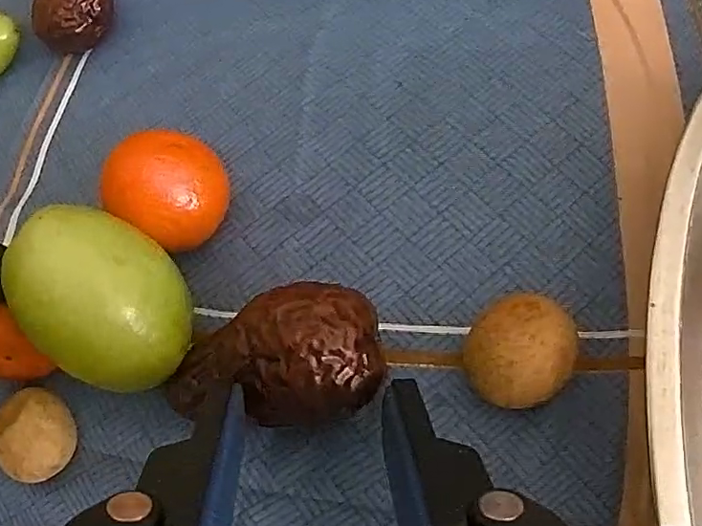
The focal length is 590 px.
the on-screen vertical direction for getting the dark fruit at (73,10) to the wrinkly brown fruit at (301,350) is down
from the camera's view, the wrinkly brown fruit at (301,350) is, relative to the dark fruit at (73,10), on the right.
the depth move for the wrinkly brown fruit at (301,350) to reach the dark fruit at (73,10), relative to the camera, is farther
